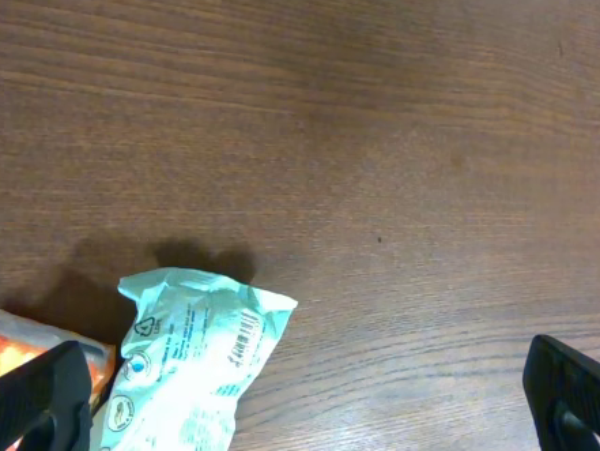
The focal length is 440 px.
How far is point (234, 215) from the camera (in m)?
0.23
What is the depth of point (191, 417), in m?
0.19
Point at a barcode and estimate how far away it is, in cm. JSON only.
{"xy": [249, 323], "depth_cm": 20.3}
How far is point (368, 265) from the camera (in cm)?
25.7
